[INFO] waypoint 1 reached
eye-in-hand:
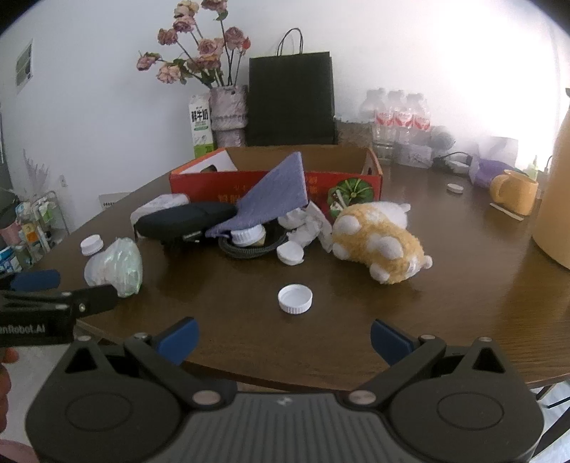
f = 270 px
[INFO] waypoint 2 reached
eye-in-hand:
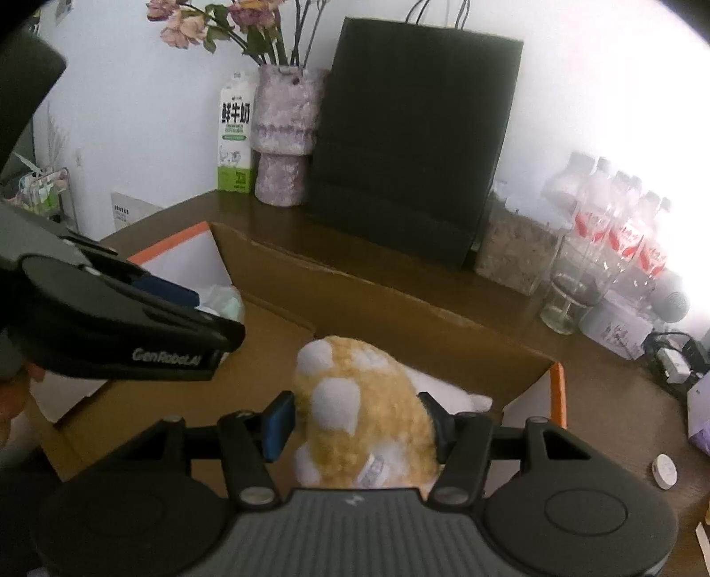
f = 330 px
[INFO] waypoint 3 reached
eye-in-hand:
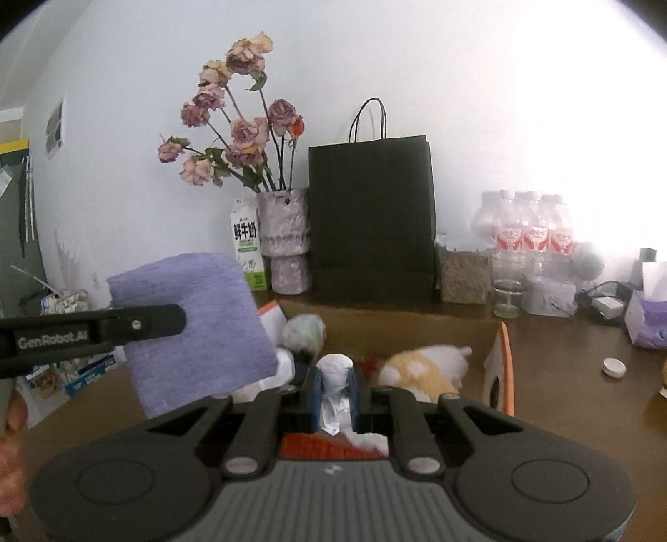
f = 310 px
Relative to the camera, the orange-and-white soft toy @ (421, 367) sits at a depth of 30.2cm.
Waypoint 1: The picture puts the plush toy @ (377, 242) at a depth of 24.1cm.
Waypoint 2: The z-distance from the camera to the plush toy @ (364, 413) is 10.1cm.
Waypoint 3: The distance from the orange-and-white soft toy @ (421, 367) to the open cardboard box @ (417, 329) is 9.9cm.
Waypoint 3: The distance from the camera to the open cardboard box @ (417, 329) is 39.4cm.
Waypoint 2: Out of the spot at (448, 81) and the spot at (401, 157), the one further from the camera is the spot at (401, 157).
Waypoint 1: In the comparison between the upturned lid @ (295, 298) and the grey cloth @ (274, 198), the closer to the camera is the upturned lid.
